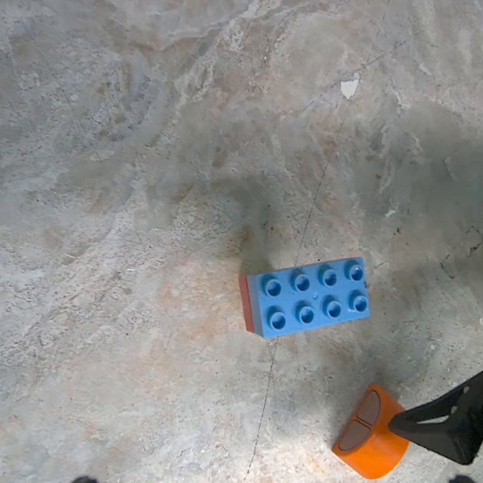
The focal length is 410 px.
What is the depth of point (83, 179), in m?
0.301
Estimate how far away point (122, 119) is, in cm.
31.2
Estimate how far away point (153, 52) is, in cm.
32.2
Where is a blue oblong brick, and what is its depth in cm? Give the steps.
Position in the image: (304, 298)
Edges: (250, 308), (366, 286)
Apparent size = √((366 − 250)² + (308 − 286)²) = 118 px
Actual size ≈ 6.6 cm
Depth = focal length × actual size ÷ apparent size = 410 × 6.6 ÷ 118 = 22.9 cm
